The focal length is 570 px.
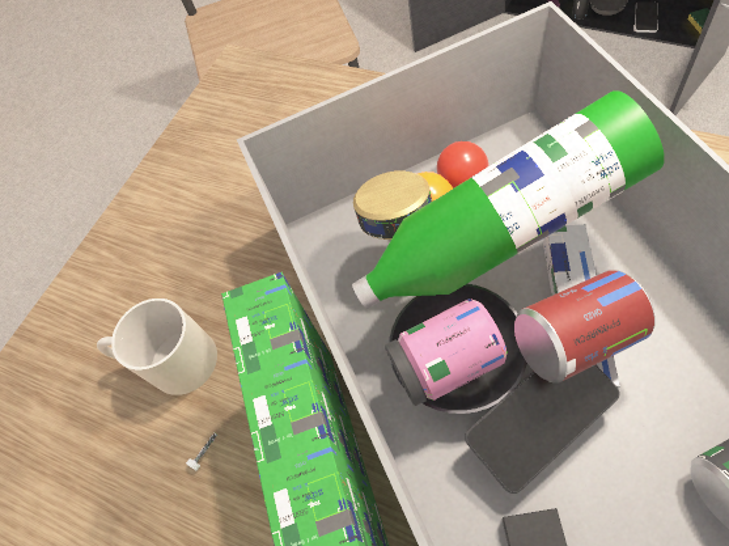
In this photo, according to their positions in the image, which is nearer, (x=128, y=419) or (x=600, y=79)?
(x=600, y=79)

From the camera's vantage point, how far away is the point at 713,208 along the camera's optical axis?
1.805 feet

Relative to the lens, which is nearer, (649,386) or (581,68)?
(649,386)

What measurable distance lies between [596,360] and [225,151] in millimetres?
604

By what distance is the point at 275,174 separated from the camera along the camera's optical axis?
0.69m

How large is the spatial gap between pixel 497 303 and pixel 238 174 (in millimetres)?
428

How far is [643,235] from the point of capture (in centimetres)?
67.8

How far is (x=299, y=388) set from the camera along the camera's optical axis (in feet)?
1.47

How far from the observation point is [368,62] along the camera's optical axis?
2146mm

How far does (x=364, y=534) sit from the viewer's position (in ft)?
1.41

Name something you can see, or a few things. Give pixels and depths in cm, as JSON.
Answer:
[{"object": "can", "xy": [389, 202], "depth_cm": 60.2}, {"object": "jar", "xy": [446, 351], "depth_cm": 52.8}, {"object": "ball", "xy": [461, 163], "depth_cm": 69.7}]

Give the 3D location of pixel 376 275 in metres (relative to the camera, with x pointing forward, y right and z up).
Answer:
(0.565, 0.012, -0.002)

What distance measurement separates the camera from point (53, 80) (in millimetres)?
2395

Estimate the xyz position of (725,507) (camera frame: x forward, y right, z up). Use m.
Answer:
(0.496, 0.317, -0.206)

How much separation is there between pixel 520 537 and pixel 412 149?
475mm

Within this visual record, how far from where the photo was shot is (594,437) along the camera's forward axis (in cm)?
57.9

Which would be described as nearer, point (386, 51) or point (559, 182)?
point (559, 182)

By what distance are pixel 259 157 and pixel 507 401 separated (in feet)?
1.25
